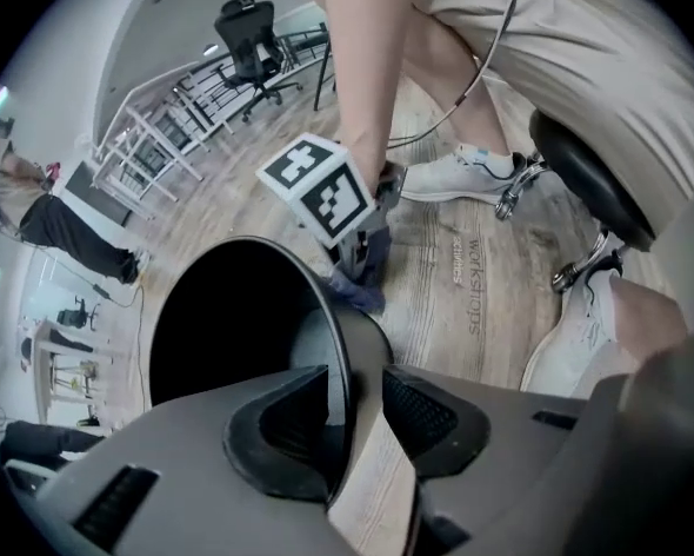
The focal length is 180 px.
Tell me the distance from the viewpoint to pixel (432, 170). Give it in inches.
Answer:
Around 13.5 in.
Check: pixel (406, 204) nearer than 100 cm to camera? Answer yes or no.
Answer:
Yes.
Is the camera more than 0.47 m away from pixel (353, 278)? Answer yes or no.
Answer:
No.
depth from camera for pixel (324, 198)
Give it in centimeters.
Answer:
Around 13.8 cm.
